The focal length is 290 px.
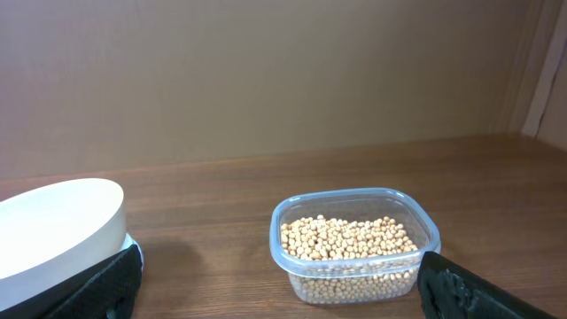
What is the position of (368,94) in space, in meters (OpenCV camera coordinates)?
(0.181, -0.132, 0.586)

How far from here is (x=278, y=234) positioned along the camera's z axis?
287 mm

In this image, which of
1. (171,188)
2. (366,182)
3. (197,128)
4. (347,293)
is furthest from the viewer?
(197,128)

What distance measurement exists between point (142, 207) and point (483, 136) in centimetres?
70.5

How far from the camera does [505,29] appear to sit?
54.3 cm

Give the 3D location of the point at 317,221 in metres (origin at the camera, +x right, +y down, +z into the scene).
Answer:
(0.042, 0.072, 0.328)

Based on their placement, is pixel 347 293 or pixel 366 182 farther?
pixel 366 182

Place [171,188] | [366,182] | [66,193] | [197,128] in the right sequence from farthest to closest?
[197,128]
[171,188]
[366,182]
[66,193]

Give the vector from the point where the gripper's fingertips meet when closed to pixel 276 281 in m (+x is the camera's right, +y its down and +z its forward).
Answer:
(-0.004, 0.103, 0.227)

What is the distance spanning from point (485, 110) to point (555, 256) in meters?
0.39

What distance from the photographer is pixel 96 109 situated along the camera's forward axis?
0.58 meters

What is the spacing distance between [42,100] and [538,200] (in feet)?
2.90

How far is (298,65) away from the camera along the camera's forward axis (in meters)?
0.56

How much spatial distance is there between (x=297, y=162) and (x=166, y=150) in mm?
286

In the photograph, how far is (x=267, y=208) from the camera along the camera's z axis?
45.1 cm

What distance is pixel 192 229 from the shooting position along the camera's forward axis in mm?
420

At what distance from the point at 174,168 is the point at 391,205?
1.491 ft

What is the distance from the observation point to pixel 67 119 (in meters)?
0.59

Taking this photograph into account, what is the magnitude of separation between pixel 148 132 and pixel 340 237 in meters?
0.48

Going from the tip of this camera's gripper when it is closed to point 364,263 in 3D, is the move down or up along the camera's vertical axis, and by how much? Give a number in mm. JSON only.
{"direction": "down", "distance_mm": 53}

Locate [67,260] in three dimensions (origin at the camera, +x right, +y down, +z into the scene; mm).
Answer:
(-182, 87, 244)

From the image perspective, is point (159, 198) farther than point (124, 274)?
Yes

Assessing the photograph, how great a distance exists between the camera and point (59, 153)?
619mm

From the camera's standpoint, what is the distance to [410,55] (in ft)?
1.83

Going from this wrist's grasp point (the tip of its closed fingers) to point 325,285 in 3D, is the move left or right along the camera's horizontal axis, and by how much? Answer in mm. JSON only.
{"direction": "right", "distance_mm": 41}

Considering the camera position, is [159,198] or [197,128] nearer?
[159,198]

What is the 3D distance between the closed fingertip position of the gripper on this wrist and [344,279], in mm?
183
